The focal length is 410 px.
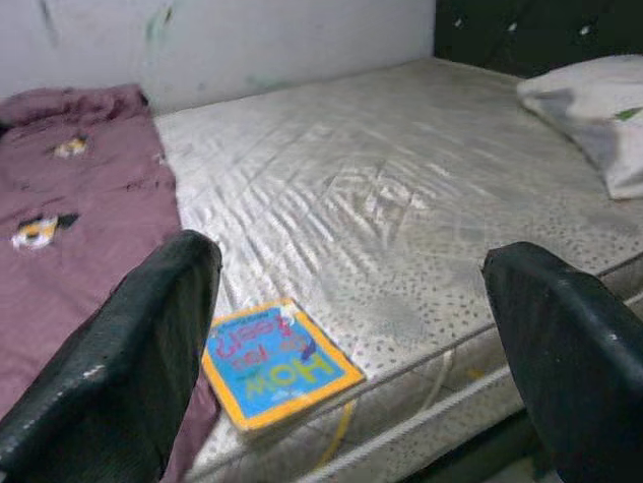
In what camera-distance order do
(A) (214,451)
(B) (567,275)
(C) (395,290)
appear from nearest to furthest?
(B) (567,275) < (A) (214,451) < (C) (395,290)

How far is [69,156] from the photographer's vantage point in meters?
1.141

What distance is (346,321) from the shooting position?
0.595m

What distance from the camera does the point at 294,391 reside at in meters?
0.486

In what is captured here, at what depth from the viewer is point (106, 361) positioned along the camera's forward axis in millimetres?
57

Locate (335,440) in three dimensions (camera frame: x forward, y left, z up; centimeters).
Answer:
(48.6, -1.7, -23.3)

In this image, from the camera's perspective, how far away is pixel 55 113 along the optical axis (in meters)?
1.292

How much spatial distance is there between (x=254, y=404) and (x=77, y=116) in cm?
124.4

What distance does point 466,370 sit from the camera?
0.546 metres

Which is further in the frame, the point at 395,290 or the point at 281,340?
the point at 395,290

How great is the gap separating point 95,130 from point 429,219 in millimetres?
1072

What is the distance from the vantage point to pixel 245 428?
1.435ft

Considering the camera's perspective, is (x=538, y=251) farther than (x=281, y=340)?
No

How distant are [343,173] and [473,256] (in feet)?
1.305

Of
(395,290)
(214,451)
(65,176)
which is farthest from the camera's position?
(65,176)

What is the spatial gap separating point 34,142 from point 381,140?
1020 mm

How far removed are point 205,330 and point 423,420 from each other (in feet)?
1.657

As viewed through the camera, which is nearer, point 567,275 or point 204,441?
point 567,275

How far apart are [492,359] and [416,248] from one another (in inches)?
8.88

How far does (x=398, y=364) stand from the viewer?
1.741ft

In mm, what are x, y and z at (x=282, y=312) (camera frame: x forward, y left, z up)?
(610, 57, -104)

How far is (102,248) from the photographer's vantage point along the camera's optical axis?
2.483 ft

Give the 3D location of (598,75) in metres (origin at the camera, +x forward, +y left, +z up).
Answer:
(1.025, -0.693, 0.414)
